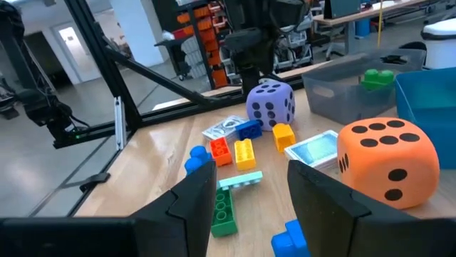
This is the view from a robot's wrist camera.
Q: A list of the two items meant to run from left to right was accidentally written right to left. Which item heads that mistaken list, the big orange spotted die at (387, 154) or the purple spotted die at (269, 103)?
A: the big orange spotted die
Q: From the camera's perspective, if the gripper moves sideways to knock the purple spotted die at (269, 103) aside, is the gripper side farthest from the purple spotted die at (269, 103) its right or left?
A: left
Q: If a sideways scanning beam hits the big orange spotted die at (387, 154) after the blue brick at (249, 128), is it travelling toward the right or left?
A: right
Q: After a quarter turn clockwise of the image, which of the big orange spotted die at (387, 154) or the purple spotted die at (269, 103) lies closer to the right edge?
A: the purple spotted die
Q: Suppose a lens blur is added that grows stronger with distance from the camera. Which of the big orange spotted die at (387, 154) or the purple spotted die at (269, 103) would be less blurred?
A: the big orange spotted die
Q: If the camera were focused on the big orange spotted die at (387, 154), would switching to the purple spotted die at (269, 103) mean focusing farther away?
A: yes
